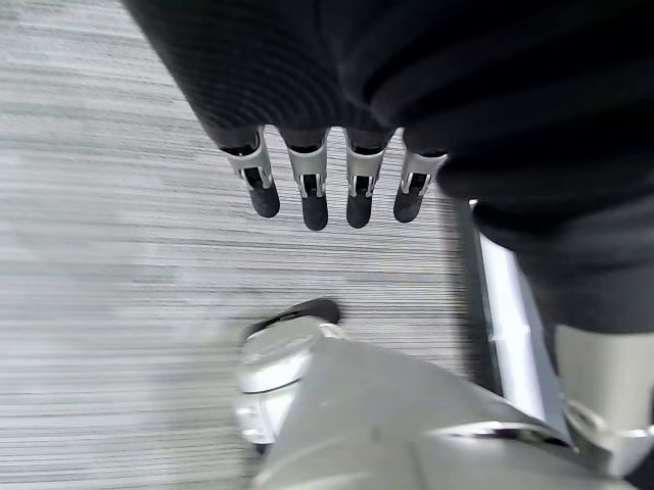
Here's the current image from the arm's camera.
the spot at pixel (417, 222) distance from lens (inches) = 24
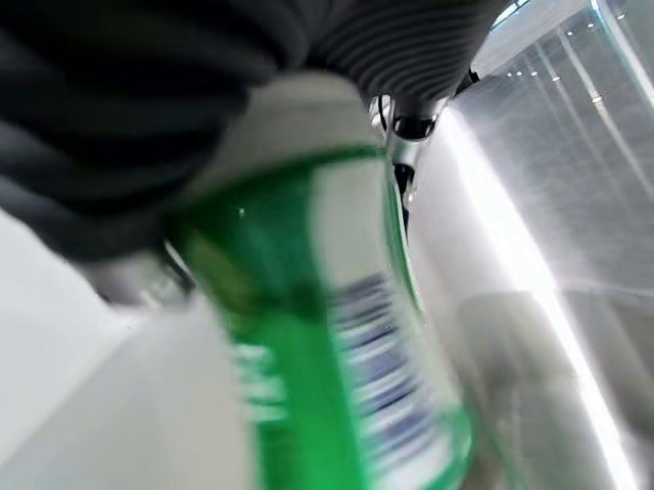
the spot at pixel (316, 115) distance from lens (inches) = 3
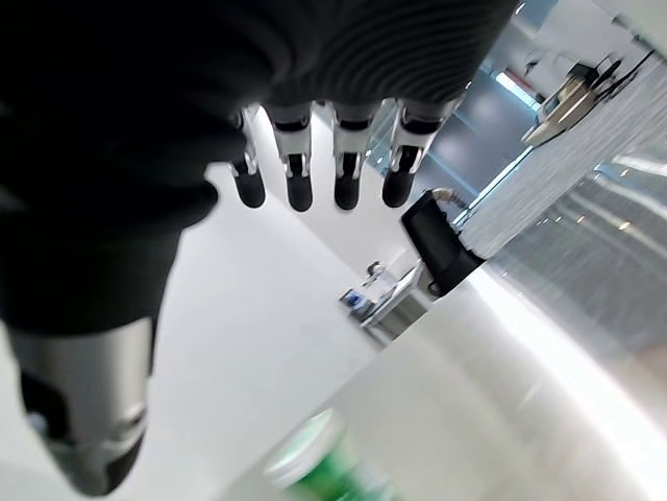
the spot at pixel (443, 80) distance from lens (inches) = 3
